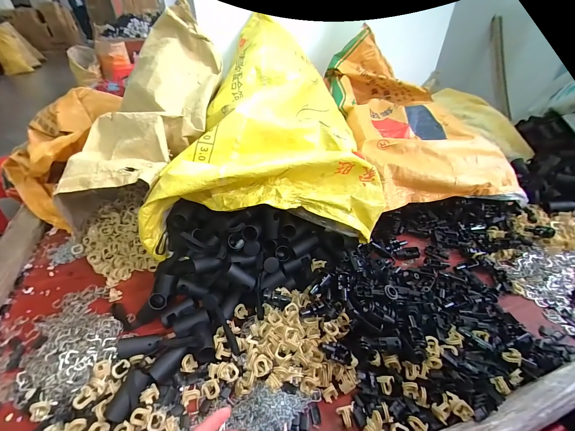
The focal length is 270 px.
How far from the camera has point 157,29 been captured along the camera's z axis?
0.738 meters

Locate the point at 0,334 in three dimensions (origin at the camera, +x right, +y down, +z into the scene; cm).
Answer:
(-51.6, 21.3, 48.7)

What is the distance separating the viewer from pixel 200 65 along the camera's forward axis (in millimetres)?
772

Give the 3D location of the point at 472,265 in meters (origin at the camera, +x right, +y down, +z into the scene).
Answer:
(0.416, 0.113, 0.611)

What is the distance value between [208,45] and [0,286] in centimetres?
74.0

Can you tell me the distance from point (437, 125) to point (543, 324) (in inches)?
20.46

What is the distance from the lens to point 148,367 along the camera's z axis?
0.429 metres

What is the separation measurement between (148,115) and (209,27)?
59.1cm

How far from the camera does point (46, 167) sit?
67.8 centimetres

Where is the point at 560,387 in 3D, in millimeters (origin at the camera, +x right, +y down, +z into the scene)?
(420, 265, 416)

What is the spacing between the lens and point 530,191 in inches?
30.61

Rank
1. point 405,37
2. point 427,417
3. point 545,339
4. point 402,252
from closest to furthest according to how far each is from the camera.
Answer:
point 427,417, point 545,339, point 402,252, point 405,37

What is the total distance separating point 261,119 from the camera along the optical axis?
585 mm

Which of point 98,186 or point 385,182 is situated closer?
point 98,186

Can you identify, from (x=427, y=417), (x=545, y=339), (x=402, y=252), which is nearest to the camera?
(x=427, y=417)

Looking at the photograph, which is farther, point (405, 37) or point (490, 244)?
point (405, 37)

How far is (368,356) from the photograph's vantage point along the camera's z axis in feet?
1.453

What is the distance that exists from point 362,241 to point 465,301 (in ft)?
0.738

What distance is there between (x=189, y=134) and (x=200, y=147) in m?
0.075

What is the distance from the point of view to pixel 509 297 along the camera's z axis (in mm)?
544

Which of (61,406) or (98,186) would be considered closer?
(61,406)

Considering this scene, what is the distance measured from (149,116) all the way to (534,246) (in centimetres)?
91.5

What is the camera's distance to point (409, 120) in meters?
0.780
